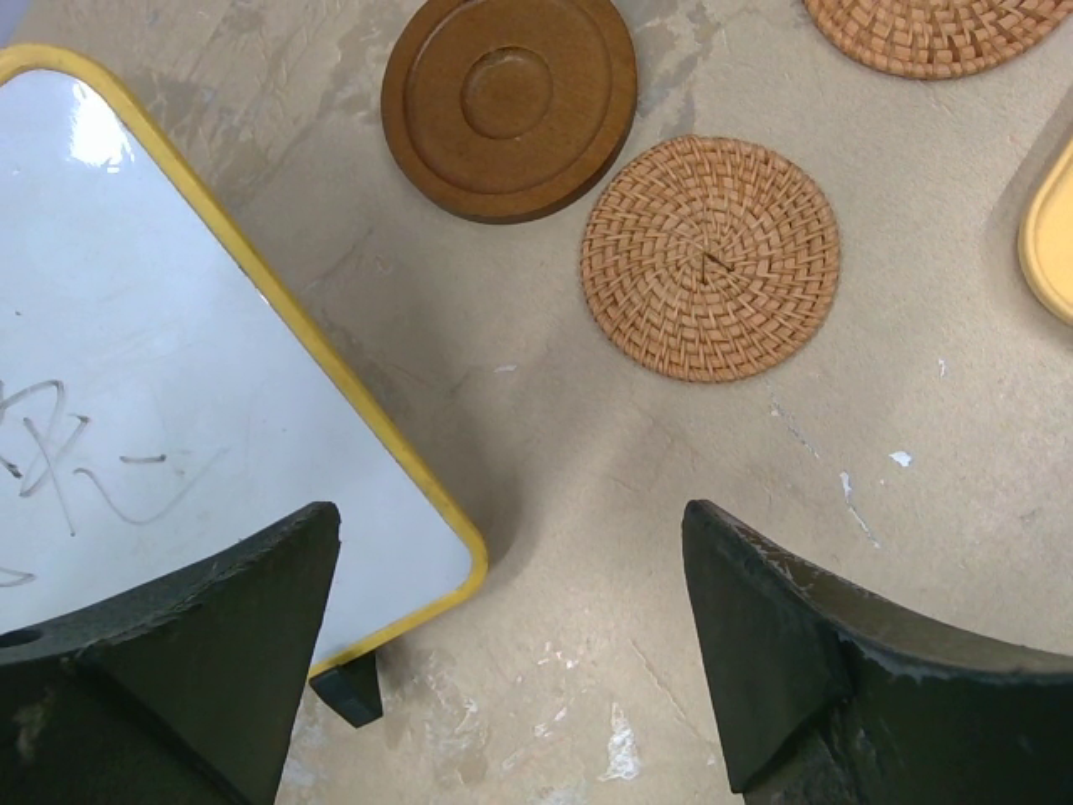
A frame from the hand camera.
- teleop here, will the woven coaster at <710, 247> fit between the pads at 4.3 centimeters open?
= No
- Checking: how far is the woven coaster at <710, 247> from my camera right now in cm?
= 26
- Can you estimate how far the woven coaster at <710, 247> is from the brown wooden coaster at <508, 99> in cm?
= 11
